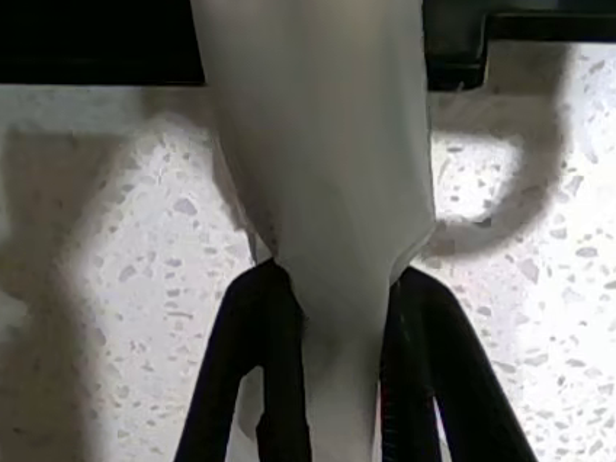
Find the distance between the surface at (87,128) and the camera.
20.4 centimeters.
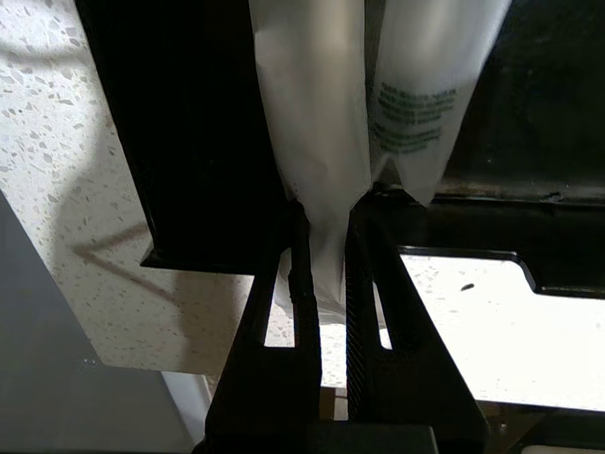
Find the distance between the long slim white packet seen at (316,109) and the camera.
11.4 centimeters.
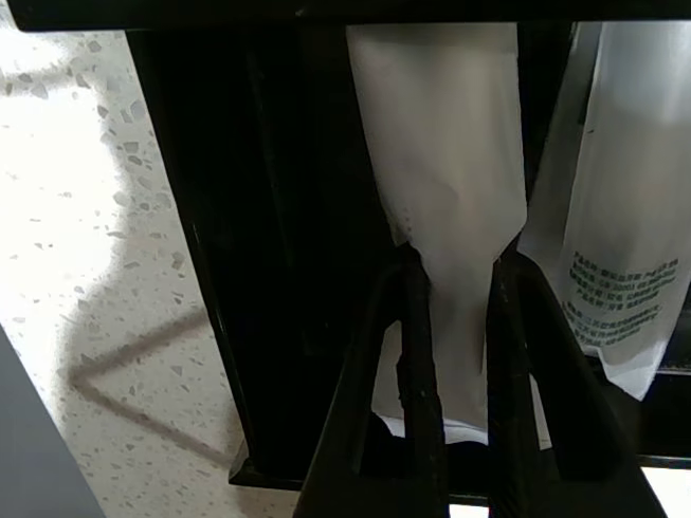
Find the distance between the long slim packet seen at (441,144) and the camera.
11.8 centimeters.
